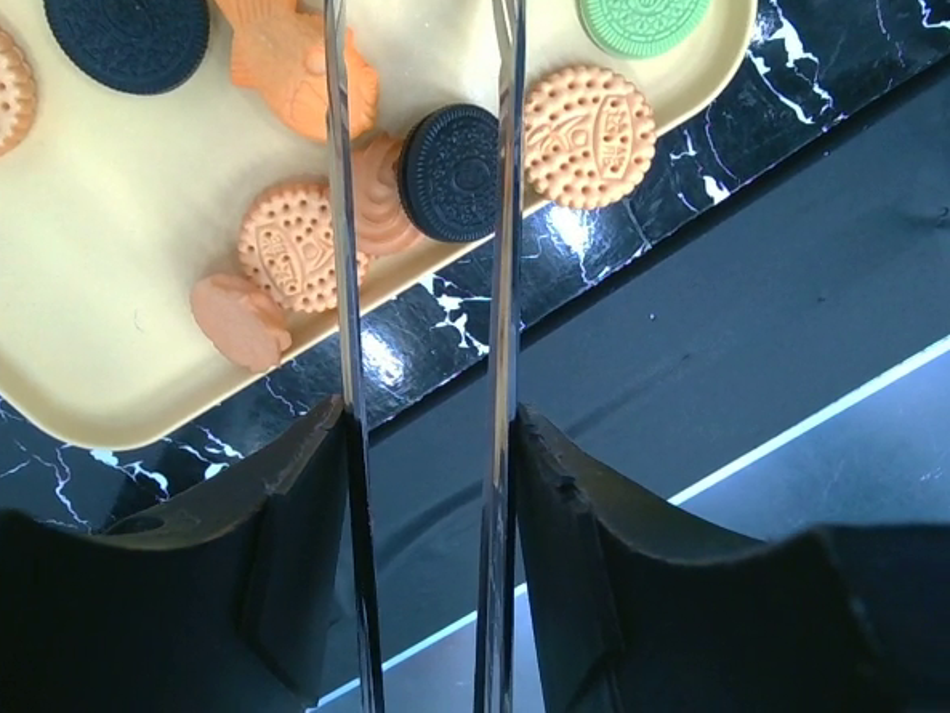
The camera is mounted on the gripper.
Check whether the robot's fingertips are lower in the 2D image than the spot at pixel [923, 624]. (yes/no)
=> No.
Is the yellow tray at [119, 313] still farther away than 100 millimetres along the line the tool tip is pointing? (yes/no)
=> No.
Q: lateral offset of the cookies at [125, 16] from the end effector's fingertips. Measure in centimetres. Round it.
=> left: 9
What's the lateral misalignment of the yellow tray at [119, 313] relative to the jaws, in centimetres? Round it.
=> left: 12
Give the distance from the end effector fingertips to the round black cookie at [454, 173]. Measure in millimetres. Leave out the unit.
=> 92
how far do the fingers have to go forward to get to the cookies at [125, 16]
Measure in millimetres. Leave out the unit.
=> 111
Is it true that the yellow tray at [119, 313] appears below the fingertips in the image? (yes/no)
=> No.
